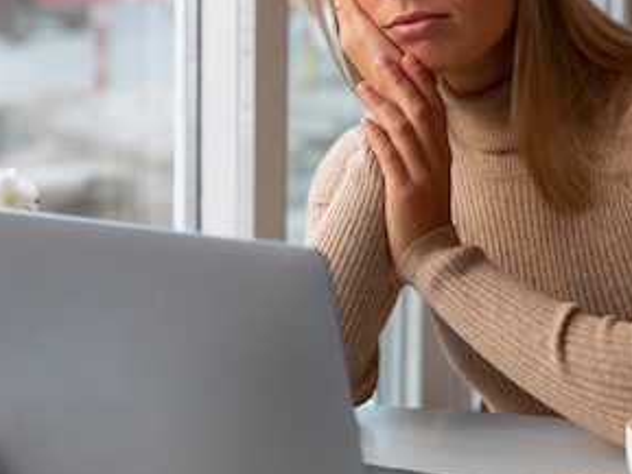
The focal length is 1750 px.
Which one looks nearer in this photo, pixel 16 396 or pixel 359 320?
pixel 16 396

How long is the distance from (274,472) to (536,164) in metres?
0.64

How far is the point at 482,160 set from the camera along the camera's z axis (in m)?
1.67

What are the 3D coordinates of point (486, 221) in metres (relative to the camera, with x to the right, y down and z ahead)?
(0.16, -0.01, 1.67)

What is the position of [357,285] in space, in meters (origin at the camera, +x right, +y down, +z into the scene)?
(0.04, 0.04, 1.56)

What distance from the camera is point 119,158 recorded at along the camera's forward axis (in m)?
1.91

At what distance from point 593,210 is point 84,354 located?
67cm

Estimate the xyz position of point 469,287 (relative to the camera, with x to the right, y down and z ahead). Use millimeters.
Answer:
(126, 41, 1433)

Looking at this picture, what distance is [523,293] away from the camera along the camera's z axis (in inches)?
55.9

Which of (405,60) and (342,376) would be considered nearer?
(342,376)

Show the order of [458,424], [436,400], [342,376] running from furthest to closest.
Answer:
[436,400], [458,424], [342,376]

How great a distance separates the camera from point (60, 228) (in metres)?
1.04

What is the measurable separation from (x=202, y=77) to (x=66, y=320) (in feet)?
2.86

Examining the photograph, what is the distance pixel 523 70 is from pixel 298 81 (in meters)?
0.68

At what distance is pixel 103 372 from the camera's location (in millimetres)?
1067

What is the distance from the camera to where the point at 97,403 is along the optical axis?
1.08 m

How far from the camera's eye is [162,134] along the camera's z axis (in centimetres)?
196

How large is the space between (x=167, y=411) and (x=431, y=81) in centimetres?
62

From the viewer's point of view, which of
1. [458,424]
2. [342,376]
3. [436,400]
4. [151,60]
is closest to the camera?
[342,376]

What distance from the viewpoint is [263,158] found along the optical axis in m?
1.89

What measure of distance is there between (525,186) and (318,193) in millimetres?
220

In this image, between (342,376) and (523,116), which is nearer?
(342,376)

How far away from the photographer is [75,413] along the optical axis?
1102 mm
